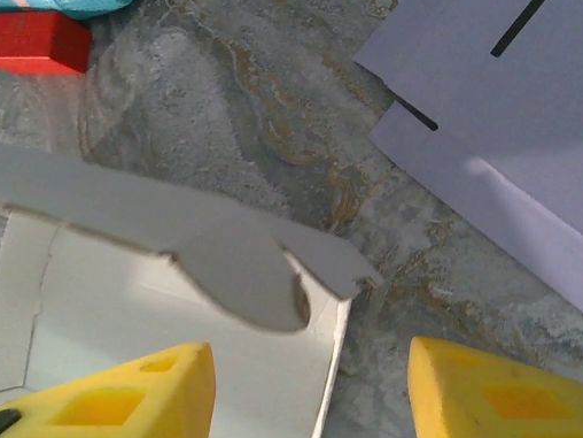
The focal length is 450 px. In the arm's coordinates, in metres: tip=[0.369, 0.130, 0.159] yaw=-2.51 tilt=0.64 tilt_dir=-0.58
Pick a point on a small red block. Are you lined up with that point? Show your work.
Small red block: at (28, 41)
Spot straight below the gripper: (380, 301)
Offset right in the picture ≈ -0.200 m
Offset up in the picture ≈ 0.153 m
Picture right, in the arm's axes = (cos(yaw), sin(yaw)) = (cos(-2.51), sin(-2.51)) = (-0.807, -0.590)
Picture up, in the arm's axes = (-sin(yaw), cos(yaw)) = (0.590, -0.807)
Move = offset right × picture right + offset up × picture up = -0.200 × (-0.807, -0.590) + 0.153 × (0.590, -0.807) = (0.252, -0.005) m
Target = tip + move = (0.369, 0.130) + (0.252, -0.005) = (0.621, 0.125) m
Distance to move = √(0.252² + (-0.005)²) = 0.252 m
Lined up (within 0.02 m)? 0.252 ≥ 0.02, so no
